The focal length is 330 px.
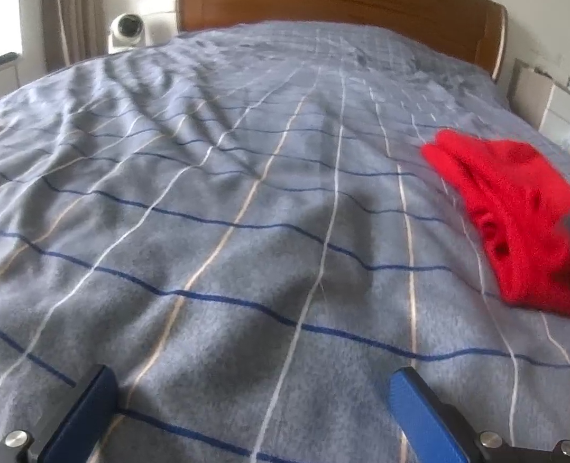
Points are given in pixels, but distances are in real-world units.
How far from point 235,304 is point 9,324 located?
96mm

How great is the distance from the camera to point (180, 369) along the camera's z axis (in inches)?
3.90

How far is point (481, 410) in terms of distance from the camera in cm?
9.1

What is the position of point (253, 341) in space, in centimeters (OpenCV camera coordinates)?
(-1.1, 3.8, 11.0)

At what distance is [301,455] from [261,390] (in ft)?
0.084

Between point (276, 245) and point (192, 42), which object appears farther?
point (192, 42)

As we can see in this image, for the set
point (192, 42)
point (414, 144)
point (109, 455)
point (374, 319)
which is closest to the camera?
point (109, 455)

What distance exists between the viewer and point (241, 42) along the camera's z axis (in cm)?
113.4

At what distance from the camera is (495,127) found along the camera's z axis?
580 millimetres

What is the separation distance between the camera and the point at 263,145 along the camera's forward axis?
26.1 cm

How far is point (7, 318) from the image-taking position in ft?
0.313

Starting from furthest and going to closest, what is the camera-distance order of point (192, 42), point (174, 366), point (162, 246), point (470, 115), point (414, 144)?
point (192, 42) → point (470, 115) → point (414, 144) → point (162, 246) → point (174, 366)

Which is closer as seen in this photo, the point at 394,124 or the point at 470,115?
the point at 394,124

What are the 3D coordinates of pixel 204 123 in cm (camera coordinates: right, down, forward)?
(-7.1, -10.1, 28.6)

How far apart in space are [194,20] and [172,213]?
1877mm

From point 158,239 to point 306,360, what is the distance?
0.092 m

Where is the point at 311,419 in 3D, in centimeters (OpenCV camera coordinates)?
(0.9, 5.8, 9.0)

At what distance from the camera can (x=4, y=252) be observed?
0.410 ft

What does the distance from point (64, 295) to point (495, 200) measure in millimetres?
265

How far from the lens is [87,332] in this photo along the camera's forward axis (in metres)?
0.102

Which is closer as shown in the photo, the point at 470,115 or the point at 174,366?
the point at 174,366

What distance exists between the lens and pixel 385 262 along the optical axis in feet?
0.512

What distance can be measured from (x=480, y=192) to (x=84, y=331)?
265 millimetres
